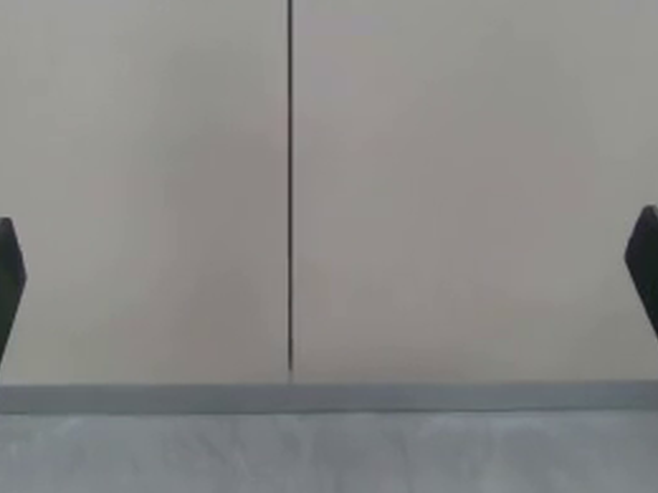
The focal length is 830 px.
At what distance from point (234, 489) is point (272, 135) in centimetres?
42.1

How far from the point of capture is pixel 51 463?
0.882 meters

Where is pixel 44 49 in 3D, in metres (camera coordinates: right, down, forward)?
(-0.203, -0.141, 0.578)

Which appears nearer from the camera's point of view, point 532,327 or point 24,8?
point 24,8

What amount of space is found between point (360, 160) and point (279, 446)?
0.388 meters

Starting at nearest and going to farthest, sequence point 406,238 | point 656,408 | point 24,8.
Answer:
point 24,8, point 406,238, point 656,408

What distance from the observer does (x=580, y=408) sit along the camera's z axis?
37.73 inches

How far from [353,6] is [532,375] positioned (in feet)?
1.484

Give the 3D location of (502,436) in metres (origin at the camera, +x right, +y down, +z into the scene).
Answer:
(0.193, 0.214, 0.934)

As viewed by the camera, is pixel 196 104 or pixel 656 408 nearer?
pixel 196 104

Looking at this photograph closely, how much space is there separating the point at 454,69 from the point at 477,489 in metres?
0.479

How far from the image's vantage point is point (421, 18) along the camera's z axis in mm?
590

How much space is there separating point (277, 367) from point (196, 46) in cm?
36.3

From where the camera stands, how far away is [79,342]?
780 millimetres

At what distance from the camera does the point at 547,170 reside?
0.684 metres

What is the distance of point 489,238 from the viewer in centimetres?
72.9

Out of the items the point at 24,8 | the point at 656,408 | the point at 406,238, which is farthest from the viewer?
the point at 656,408

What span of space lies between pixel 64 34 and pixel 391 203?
291 millimetres

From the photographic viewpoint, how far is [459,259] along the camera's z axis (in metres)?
0.744

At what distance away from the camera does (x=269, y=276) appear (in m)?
0.745

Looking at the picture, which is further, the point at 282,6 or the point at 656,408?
the point at 656,408

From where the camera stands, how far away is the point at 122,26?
0.573m

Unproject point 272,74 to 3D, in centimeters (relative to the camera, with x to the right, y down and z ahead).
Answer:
(-4.3, -12.6, 61.0)
